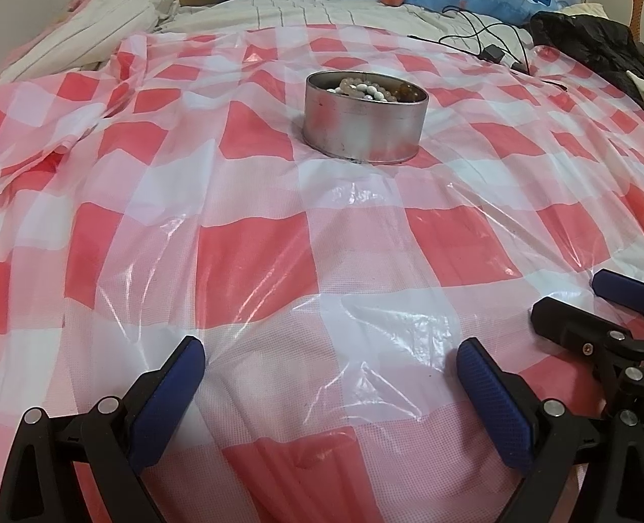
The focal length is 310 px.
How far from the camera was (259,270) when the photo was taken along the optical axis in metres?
0.134

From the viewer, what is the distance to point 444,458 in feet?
0.277

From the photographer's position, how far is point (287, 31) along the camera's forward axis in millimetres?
431

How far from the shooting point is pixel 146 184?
160 millimetres

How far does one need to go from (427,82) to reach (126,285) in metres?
0.378

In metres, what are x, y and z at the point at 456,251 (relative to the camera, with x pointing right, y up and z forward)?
(0.071, 0.005, 0.154)

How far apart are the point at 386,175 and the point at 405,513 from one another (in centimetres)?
17.7

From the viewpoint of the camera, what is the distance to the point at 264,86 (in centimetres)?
25.5

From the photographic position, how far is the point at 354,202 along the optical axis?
0.167 meters

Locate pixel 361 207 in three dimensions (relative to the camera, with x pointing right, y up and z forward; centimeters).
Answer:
(2.1, 2.9, 16.6)

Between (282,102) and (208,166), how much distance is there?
0.133m

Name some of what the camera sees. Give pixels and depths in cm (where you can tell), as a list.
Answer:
- striped blanket (93, 25)
- round silver tin (365, 118): 19.3 cm
- charger (491, 52): 53.6 cm
- red-and-white checked plastic sheet (255, 248): 14.3 cm
- black garment (595, 42)

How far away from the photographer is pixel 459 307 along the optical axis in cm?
13.0

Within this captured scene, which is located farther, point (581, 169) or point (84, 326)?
point (581, 169)

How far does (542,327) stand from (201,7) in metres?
1.018

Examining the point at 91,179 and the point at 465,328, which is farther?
the point at 91,179

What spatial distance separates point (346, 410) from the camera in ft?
0.314

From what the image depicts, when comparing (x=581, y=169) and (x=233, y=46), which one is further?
(x=233, y=46)
